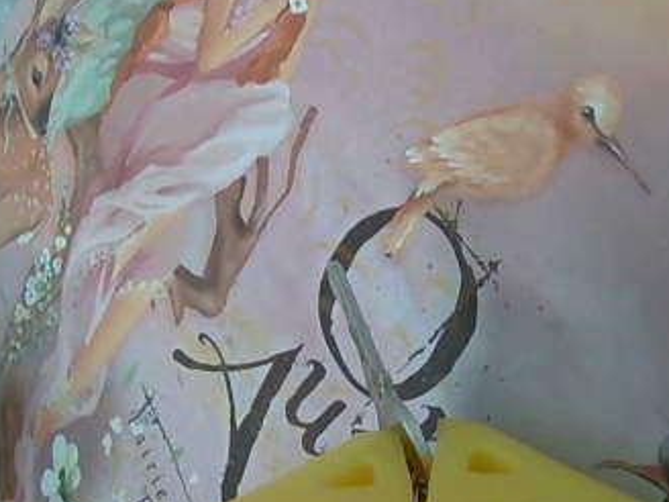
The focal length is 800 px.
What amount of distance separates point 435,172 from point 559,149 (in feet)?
0.060

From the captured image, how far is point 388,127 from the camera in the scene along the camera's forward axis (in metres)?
0.113

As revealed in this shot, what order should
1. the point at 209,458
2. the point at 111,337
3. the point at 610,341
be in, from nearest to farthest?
the point at 610,341, the point at 209,458, the point at 111,337

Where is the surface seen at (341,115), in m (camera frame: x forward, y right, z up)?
(0.119, 0.001, 0.021)

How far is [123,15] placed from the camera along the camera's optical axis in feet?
0.532

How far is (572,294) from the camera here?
9.3cm

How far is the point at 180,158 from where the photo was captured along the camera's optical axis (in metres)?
0.143

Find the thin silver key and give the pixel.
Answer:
(372, 364)

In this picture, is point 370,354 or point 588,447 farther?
point 370,354

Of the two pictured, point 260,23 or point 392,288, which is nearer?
point 392,288

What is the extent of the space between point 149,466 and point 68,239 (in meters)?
0.051

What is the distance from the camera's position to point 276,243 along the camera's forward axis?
0.126m

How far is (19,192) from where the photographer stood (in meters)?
0.184

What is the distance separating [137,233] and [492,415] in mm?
78

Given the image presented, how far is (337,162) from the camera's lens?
11.9 cm

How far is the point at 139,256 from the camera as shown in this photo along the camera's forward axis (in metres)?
0.148

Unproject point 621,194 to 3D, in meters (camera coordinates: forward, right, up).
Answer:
(0.090, 0.034, 0.007)

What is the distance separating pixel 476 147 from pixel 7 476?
12.6 cm
